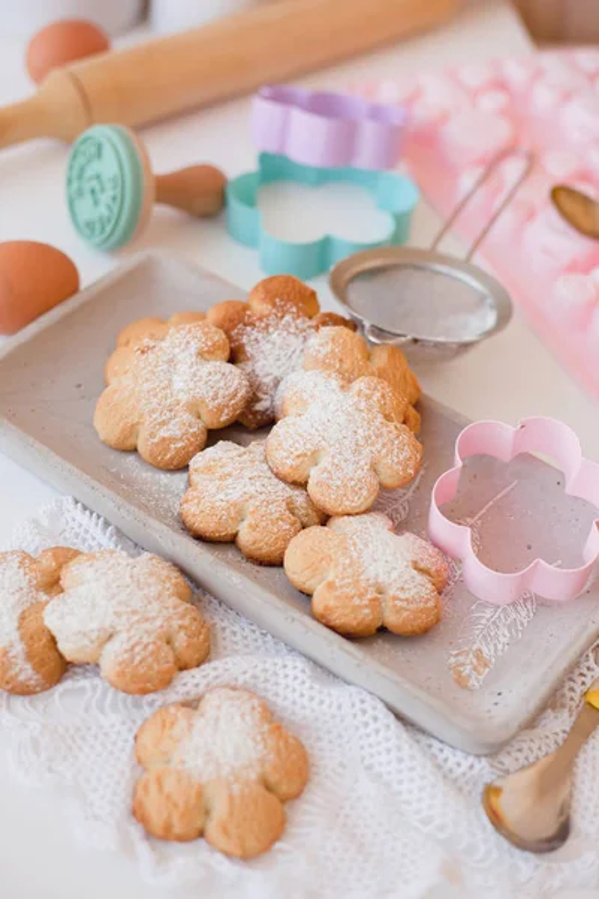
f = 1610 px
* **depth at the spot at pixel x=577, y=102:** 0.879 m.
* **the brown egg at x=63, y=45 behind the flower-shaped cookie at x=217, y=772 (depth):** 0.304 m.
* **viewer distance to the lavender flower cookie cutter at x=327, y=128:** 0.813 m.
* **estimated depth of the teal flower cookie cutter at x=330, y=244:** 0.794 m.
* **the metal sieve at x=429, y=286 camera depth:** 0.759 m.
